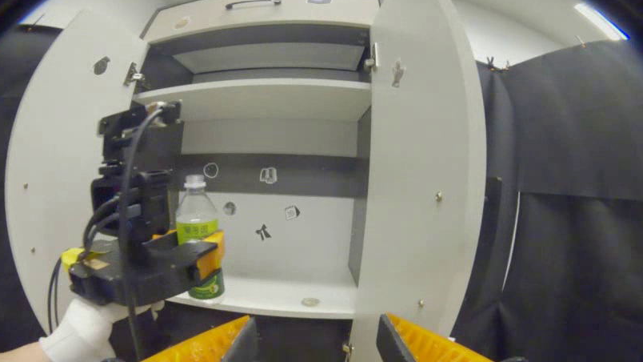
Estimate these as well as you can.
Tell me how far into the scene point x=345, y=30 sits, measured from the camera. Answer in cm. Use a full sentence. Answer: The camera sees point x=345, y=30 at a depth of 43.6 centimeters.
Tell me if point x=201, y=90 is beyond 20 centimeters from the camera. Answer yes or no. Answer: yes
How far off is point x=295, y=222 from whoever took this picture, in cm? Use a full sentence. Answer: The z-distance from the camera to point x=295, y=222 is 65.8 centimeters.
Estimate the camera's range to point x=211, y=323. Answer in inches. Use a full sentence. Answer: The distance from the camera to point x=211, y=323 is 22.8 inches.
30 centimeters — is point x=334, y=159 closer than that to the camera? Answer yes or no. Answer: no
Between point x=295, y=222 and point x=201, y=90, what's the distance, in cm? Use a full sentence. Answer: The direct distance between point x=295, y=222 and point x=201, y=90 works out to 43.0 centimeters.
